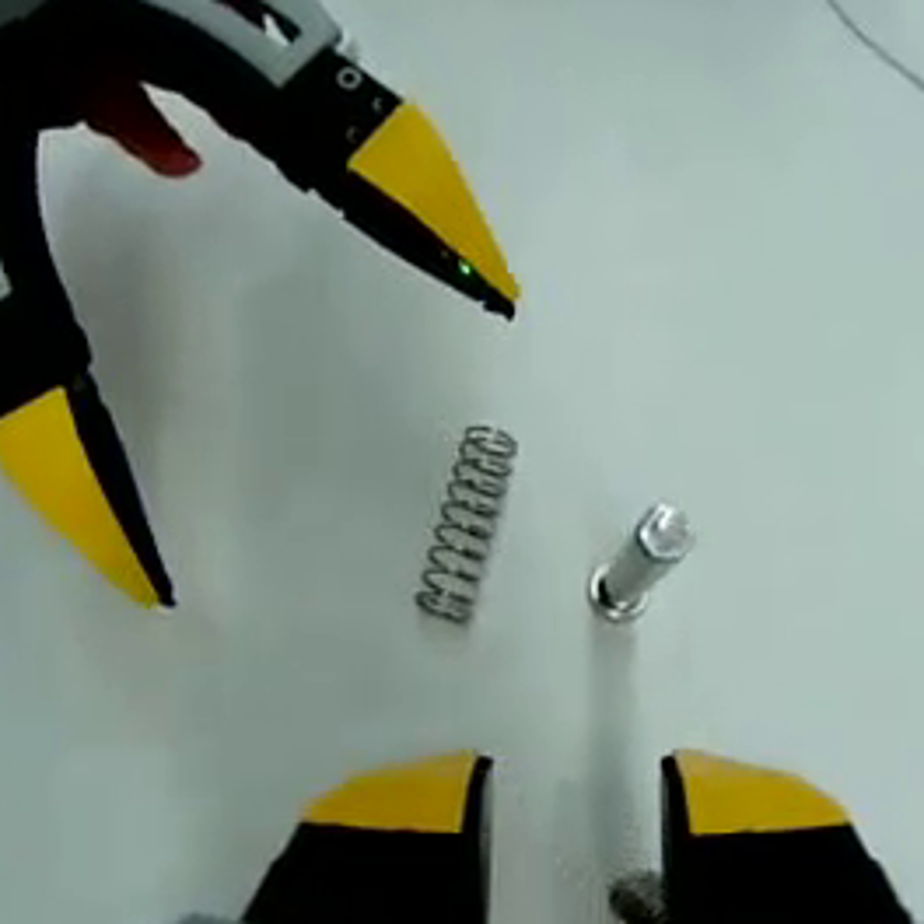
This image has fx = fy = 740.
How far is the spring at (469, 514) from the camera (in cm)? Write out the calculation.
Real span ≈ 5.3 cm
Edges: (441, 617), (493, 428)
Span in the image = sqrt((493 - 441)^2 + (617 - 428)^2) = 196 px
Distance from the camera = focal length * real span / span in the image = 740 * 5.3 / 196 = 20.0 cm
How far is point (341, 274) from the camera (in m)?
0.232
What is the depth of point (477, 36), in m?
0.297
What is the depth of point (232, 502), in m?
0.193
